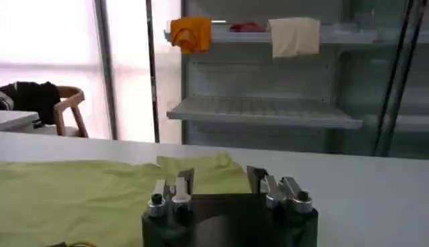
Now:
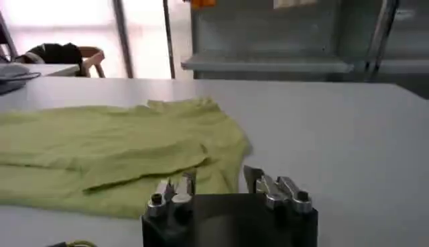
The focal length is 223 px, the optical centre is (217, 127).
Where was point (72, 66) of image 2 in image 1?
[30, 114]
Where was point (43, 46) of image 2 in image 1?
[15, 85]
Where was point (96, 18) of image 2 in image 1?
[80, 57]
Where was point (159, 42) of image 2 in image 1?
[146, 85]
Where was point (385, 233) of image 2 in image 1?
out of view
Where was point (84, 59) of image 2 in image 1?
[62, 99]
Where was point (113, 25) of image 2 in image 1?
[98, 64]
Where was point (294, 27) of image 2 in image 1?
[292, 76]
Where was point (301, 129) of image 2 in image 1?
out of view
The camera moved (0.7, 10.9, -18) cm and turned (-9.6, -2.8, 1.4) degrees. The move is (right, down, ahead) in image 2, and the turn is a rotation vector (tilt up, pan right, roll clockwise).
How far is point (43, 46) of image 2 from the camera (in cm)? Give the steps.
In image 1: (15, 85)
Lens distortion: small
Without the rotation = (15, 85) rotated by (9.6, 2.8, -1.4) degrees = (24, 52)
Disparity in x = 24 − 43 = -19 px
Pixels from centre = 24 − 217 = -193 px
Depth = (focal length × move right − pixels from centre × move ahead) / disparity = (223 × 0.7 − (-193) × (-18)) / (-19) = (156.1 − 3474) / (-19) = -3317.9 / (-19) = 174.6 cm
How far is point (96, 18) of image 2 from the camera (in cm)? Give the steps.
In image 1: (80, 57)
Lens distortion: small
Without the rotation = (80, 57) rotated by (9.6, 2.8, -1.4) degrees = (84, 20)
Disparity in x = 84 − 96 = -12 px
Pixels from centre = 84 − 217 = -133 px
Depth = (focal length × move right − pixels from centre × move ahead) / disparity = (223 × 0.7 − (-133) × (-18)) / (-12) = (156.1 − 2394) / (-12) = -2237.9 / (-12) = 186.5 cm
